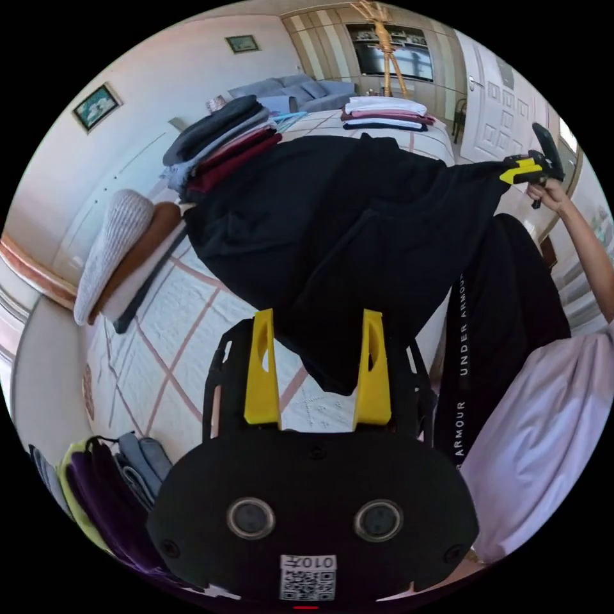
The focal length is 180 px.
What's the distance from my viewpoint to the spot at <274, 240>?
26.0cm
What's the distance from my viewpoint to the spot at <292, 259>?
23.8cm
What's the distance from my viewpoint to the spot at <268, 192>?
31.7cm
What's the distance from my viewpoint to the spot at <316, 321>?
20.2cm
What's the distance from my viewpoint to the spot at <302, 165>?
32.9cm
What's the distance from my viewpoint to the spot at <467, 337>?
21.8cm
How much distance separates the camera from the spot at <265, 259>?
25.1cm
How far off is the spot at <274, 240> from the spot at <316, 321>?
14.8cm
